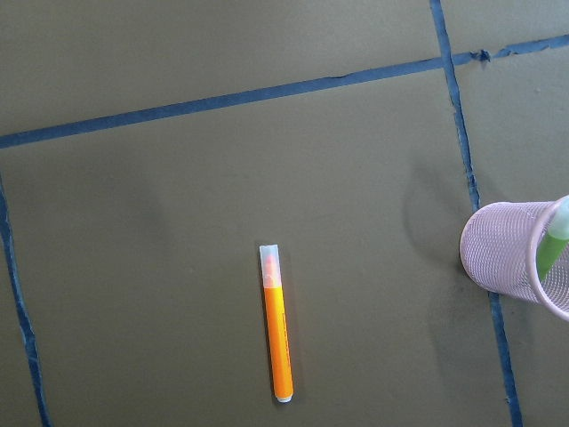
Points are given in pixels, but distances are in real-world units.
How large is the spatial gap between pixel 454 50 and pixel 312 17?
13.2 cm

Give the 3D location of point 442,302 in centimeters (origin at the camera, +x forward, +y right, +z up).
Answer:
(37.1, 14.1, -7.7)

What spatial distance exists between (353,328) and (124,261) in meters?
0.205

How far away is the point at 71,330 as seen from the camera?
1.126 feet

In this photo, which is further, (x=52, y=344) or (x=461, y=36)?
(x=461, y=36)

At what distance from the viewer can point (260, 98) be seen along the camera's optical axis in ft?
1.178

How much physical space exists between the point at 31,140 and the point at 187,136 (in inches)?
5.01

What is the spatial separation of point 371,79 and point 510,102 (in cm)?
13.2

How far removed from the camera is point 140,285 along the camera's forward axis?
1.144 feet

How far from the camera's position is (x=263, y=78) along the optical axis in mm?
359

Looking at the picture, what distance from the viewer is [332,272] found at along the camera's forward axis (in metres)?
0.363

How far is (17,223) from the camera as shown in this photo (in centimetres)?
34.0

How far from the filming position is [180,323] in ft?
1.152

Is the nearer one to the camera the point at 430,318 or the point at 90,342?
the point at 90,342

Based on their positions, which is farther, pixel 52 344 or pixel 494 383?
pixel 494 383

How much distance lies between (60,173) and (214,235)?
5.40 inches

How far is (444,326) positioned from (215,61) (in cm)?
30.8

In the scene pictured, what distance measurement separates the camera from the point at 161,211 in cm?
35.1

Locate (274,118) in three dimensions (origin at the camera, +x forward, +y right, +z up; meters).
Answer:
(0.360, -0.009, 0.085)

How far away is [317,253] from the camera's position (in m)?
0.362

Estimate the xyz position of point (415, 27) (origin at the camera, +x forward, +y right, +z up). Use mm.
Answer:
(371, 118, 170)
